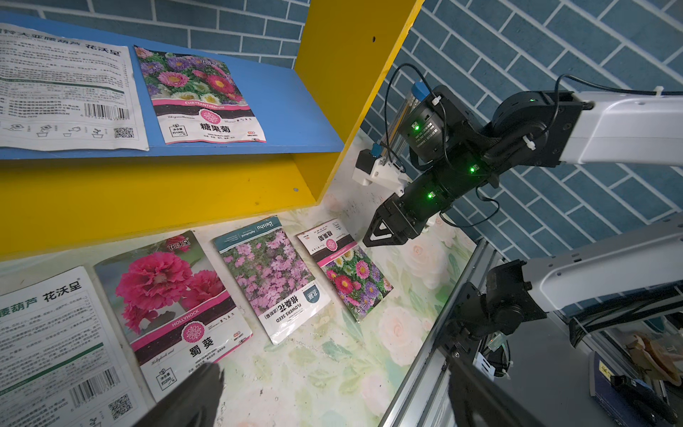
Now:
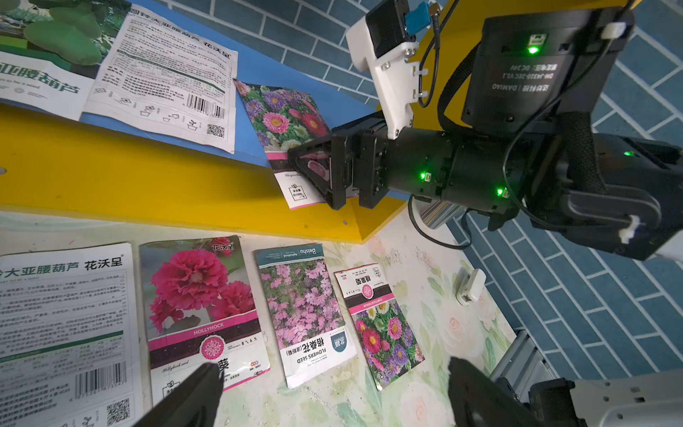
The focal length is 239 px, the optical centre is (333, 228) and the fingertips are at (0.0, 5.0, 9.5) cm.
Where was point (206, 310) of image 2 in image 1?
[178, 303]
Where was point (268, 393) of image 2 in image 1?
[256, 353]
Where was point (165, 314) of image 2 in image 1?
[139, 317]
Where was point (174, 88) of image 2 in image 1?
[66, 101]
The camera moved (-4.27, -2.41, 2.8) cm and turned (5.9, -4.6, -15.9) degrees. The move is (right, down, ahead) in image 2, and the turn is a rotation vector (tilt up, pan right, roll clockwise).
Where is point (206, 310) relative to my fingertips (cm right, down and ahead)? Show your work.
Same point in image 1: (178, 303)
Lens distortion: small
Without the rotation = (178, 303) rotated by (-5.9, 4.6, 15.9) degrees = (183, 284)
Parallax in y = 284 − 310 = -26 px
Pixels from centre = 284 − 228 = 56 px
Depth = (focal length × move down − pixels from centre × move ahead) ÷ parallax = (239 × (-2.41) − 56 × 2.8) ÷ (-26) = (-575.99 − 156.8) ÷ (-26) = -732.79 ÷ (-26) = 28.2 cm
Right of the camera ≈ -15.0 cm
Down from the camera ≈ 9.0 cm
Offset = (right, down, depth) − fingertips = (-15.0, 9.0, 28.2) − (0.0, 5.0, 9.5) = (-15.0, 4.0, 18.7) cm
Between the fingers? no
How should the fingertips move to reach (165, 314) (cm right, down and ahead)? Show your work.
Same point in image 1: (139, 317)
Lens distortion: small
Without the rotation = (139, 317) rotated by (-5.9, 4.6, 15.9) degrees = (144, 286)
Parallax in y = 286 − 314 = -28 px
Pixels from centre = 286 − 228 = 58 px
Depth = (focal length × move down − pixels from centre × move ahead) ÷ parallax = (239 × (-2.41) − 58 × 2.8) ÷ (-28) = (-575.99 − 162.4) ÷ (-28) = -738.39 ÷ (-28) = 26.4 cm
Right of the camera ≈ -18.5 cm
Down from the camera ≈ 8.8 cm
Offset = (right, down, depth) − fingertips = (-18.5, 8.8, 26.4) − (0.0, 5.0, 9.5) = (-18.5, 3.8, 16.9) cm
Between the fingers? no
